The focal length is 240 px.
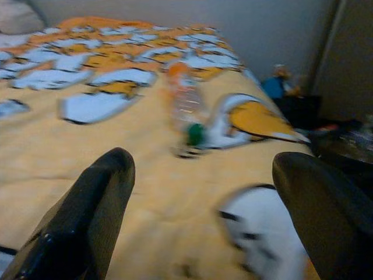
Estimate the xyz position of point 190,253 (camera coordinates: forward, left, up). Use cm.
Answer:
(23.6, -0.5, -11.5)

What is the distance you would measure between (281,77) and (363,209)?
4.060 ft

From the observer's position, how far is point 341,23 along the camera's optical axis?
1.094 meters

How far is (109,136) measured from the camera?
33.2cm

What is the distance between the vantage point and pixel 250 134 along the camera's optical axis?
338 millimetres

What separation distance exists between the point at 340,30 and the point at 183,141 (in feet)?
3.878

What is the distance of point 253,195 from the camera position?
0.843 ft

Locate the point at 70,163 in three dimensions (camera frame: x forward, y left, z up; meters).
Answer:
(0.292, 0.143, -0.031)

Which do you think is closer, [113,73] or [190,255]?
[190,255]

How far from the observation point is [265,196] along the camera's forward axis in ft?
0.841

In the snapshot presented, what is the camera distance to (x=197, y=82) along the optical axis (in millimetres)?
491

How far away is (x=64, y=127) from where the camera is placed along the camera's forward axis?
350 mm

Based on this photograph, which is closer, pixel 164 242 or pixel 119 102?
pixel 164 242

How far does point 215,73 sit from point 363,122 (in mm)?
699

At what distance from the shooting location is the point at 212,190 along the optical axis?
26.4 centimetres

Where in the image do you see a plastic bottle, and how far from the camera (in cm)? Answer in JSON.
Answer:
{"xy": [186, 110], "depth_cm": 38.2}

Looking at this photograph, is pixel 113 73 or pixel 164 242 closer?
pixel 164 242

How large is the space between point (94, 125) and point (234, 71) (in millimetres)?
362
